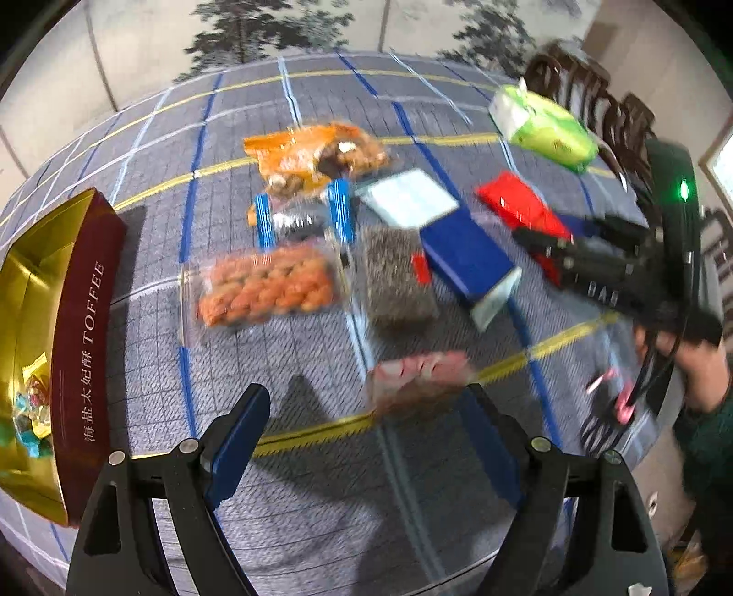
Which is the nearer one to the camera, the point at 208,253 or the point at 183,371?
the point at 183,371

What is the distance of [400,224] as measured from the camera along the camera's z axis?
170 millimetres

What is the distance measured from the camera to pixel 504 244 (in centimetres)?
19.3

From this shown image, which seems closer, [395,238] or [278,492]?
[278,492]

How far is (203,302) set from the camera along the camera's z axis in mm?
135

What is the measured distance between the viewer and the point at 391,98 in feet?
0.899

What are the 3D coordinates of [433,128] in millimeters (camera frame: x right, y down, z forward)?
(71, -191, 244)

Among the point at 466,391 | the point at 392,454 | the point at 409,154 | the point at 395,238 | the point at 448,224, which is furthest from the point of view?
the point at 409,154

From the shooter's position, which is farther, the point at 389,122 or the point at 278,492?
the point at 389,122

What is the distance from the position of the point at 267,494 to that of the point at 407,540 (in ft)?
0.252

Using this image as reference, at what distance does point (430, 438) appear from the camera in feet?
0.449

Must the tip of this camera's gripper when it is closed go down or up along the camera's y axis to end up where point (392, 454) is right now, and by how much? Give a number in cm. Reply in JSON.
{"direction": "down", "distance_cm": 3.9}

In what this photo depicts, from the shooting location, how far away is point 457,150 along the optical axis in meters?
0.237

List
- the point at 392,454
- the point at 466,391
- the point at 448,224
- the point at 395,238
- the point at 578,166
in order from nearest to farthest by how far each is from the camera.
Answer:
the point at 466,391 → the point at 392,454 → the point at 395,238 → the point at 448,224 → the point at 578,166

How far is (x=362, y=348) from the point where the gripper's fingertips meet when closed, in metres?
0.027

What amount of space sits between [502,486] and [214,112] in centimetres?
40.6

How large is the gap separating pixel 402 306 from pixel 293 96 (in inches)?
11.92

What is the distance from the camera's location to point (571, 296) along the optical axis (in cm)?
18.3

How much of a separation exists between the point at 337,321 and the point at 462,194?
14.8 centimetres

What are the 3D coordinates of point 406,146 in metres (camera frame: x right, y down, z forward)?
(0.038, -0.152, 0.228)

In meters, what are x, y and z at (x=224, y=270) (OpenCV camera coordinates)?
(-0.078, -0.023, 0.142)

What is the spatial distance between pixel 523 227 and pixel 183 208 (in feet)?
0.871

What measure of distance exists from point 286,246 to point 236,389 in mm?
86

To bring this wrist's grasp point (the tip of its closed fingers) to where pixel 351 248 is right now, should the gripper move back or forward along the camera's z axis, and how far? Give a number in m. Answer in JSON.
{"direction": "forward", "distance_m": 0.029}

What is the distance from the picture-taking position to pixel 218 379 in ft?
0.440

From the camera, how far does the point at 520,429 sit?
0.253 ft

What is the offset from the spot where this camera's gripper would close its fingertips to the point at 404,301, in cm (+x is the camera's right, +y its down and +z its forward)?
(1.9, -3.9, 0.7)
